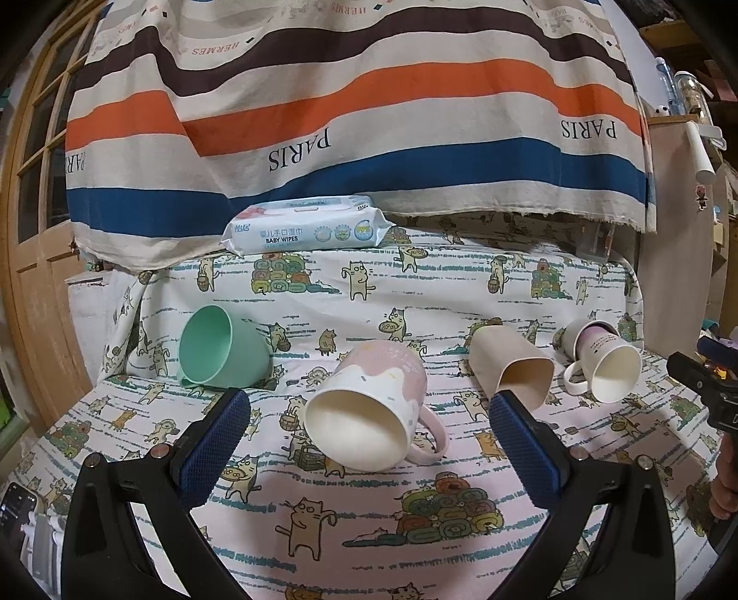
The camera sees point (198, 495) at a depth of 5.8 cm.
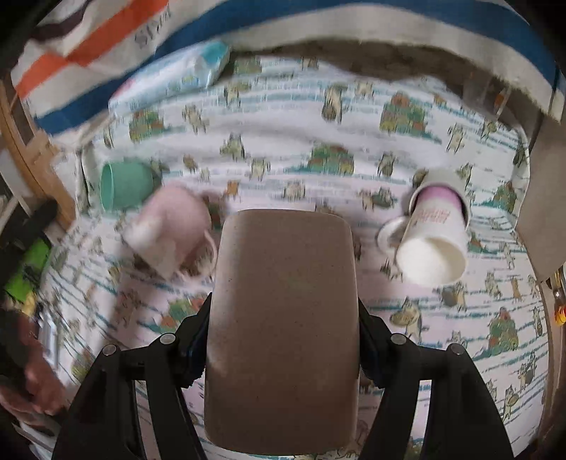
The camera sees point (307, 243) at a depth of 8.8 cm.
